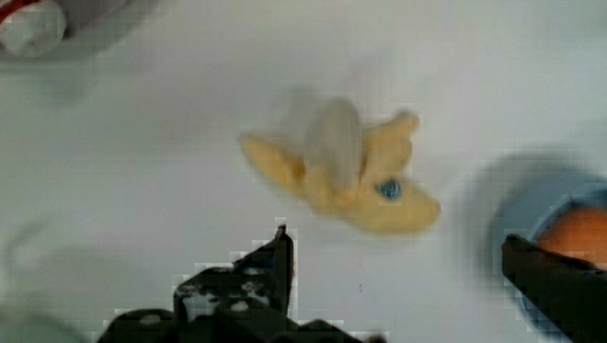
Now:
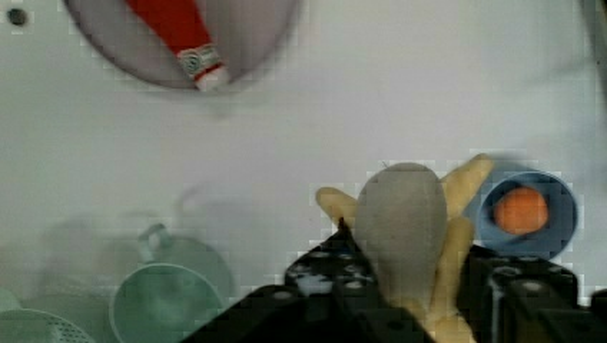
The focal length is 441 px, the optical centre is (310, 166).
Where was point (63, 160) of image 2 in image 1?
out of view
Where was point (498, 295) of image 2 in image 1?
on the gripper
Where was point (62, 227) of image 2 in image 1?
out of view
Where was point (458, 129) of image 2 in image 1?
out of view
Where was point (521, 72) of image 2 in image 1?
out of view
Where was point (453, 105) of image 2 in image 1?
out of view
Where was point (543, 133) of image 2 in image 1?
out of view
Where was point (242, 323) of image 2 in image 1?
on the gripper
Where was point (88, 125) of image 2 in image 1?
[14, 110]
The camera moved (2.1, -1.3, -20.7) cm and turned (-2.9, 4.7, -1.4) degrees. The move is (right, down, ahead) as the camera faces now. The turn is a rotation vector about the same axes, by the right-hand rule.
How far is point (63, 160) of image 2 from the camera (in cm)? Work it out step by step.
Match in image 1: out of view, so can't triangulate
Estimated depth: about 48.6 cm
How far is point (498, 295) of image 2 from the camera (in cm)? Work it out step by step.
Match in image 1: it moves with the camera, so can't triangulate
Estimated depth: about 12.3 cm
